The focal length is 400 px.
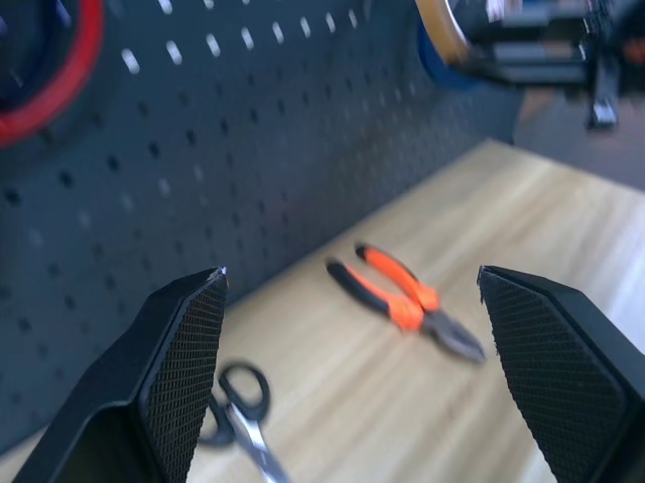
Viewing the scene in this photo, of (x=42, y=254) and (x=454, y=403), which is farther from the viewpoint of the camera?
(x=454, y=403)

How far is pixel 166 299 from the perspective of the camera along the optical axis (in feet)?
0.260

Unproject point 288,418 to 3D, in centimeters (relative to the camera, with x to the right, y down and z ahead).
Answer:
(-2.3, 12.1, 27.3)

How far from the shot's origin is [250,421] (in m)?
0.267

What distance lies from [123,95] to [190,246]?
0.113 meters

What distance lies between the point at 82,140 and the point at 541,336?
20.9 cm

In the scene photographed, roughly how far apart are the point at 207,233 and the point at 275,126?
0.091 m

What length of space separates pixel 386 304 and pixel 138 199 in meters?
0.204

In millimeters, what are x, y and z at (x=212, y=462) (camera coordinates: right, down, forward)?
(-70, 139, 250)

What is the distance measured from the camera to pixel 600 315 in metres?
0.072

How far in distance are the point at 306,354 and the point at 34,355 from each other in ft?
0.586

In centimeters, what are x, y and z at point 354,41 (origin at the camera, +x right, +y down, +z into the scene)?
(2.4, -14.9, 29.1)

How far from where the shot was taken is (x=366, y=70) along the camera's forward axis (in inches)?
12.47

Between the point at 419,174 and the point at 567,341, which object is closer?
the point at 567,341

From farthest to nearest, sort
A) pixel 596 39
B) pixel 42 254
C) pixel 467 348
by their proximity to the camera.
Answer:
pixel 467 348 > pixel 596 39 > pixel 42 254

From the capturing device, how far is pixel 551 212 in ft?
1.522

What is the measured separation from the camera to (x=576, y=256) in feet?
1.336

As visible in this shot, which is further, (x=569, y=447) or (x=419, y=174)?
(x=419, y=174)

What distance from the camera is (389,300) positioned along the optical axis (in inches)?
13.11

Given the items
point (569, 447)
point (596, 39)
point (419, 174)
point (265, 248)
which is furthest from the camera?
point (419, 174)

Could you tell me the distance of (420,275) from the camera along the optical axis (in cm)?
38.0

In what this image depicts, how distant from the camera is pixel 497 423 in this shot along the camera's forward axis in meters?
0.274

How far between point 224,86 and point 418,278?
243 mm
